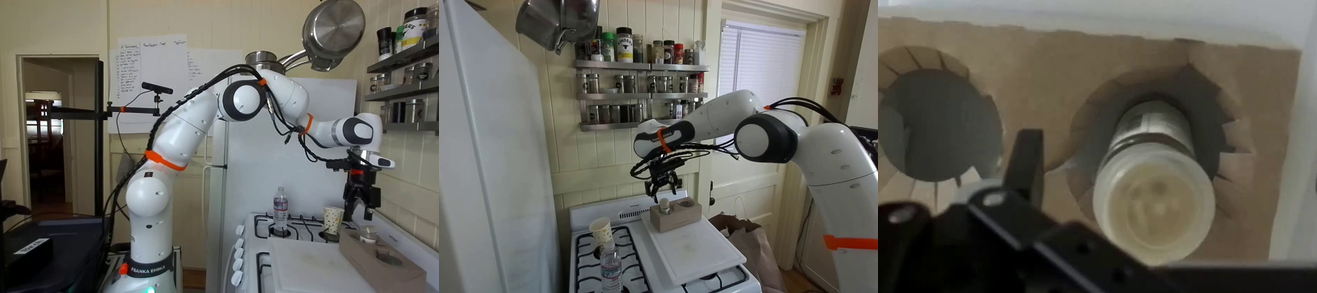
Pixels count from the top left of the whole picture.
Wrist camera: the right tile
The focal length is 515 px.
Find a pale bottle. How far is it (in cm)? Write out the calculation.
Position in the image: (1154, 184)
Edges: (1092, 207), (1201, 166)
Span in pixels = √((1201 − 1092)² + (207 − 166)²) = 116 px
True span ≈ 4.5 cm
Distance = focal length × true span ÷ span in pixels = 515 × 4.5 ÷ 116 = 20.0 cm
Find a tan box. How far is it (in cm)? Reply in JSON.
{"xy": [1033, 86], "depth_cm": 22.9}
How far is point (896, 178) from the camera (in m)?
0.254
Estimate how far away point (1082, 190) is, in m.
0.234
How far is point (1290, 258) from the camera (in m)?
0.349
